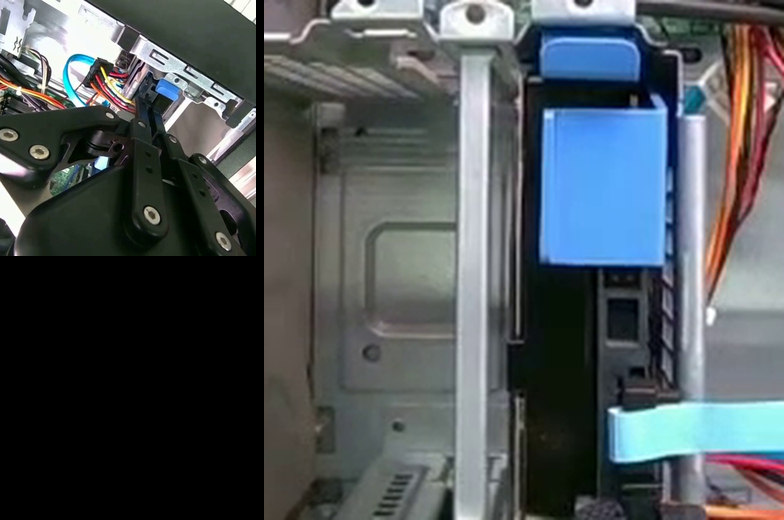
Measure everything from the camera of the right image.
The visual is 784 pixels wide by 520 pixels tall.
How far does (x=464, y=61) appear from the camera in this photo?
0.551ft

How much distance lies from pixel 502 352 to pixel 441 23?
57 mm

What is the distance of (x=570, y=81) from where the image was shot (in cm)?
16.6

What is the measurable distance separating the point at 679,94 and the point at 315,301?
0.180 metres

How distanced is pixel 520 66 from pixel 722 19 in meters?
0.080

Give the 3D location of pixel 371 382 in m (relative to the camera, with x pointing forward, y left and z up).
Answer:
(0.323, 0.047, -0.037)

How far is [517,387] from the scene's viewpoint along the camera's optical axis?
0.569 ft

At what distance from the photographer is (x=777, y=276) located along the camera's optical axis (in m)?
0.319

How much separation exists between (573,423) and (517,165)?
4.5cm

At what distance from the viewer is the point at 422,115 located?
31.3cm

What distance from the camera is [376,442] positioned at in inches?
12.74

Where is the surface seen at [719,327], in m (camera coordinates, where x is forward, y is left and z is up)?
(0.320, -0.063, -0.021)

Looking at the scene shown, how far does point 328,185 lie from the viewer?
0.318 metres

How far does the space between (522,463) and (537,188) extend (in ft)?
0.153

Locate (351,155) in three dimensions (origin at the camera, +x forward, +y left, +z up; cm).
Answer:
(31.7, 5.4, 3.3)

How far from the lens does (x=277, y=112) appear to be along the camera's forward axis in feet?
0.892

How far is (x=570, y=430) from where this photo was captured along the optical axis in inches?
6.81

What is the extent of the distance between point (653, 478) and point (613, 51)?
7.3cm
